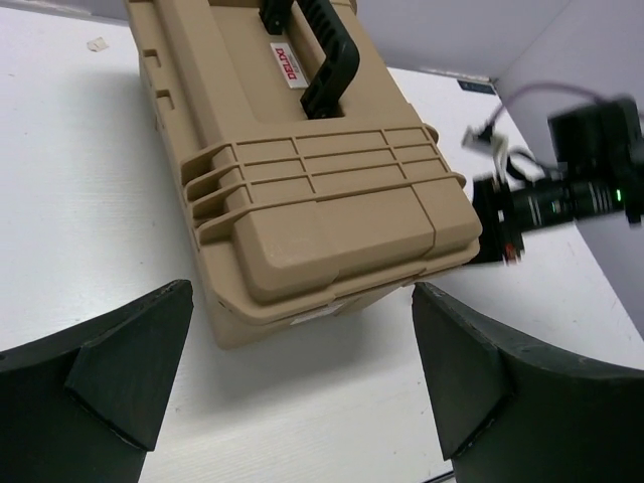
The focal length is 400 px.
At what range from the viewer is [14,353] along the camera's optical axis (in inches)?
3.10

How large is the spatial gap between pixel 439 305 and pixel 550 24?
1015mm

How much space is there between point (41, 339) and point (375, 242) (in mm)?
224

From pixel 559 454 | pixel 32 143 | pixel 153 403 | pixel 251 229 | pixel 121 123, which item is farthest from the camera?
pixel 121 123

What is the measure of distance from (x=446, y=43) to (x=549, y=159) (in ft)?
1.124

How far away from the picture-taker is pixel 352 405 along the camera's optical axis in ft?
1.471

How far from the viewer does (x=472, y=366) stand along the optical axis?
3.62 inches

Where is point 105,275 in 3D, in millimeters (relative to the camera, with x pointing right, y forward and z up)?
(-223, 418, -32)

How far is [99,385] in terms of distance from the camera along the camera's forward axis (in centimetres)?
8.7

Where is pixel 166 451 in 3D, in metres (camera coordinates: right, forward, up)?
(-0.137, 0.364, -0.192)

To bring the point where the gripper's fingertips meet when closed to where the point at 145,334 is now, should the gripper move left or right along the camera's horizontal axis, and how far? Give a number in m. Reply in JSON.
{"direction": "left", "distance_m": 0.042}

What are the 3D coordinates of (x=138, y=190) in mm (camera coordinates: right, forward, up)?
(-213, 477, 66)

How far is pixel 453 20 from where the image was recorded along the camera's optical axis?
788 mm

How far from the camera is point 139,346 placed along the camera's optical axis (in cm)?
10.7

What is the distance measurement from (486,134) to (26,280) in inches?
19.84

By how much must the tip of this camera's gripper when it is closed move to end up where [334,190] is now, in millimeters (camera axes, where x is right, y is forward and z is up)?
(20, 140, 57)

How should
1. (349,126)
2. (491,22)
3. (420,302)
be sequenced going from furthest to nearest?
(491,22)
(349,126)
(420,302)

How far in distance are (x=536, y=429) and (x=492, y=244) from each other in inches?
16.49

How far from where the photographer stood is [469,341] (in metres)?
0.093

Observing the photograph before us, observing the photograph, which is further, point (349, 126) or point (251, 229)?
point (349, 126)

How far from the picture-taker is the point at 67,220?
43.0cm

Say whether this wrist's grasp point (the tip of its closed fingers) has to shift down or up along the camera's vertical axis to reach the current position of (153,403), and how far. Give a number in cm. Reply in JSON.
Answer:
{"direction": "down", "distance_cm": 3.0}

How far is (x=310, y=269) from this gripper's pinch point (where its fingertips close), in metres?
0.114

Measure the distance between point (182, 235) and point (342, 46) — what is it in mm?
284

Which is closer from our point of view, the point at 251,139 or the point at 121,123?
the point at 251,139

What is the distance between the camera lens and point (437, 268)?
331mm

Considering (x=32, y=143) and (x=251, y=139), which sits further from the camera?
(x=32, y=143)
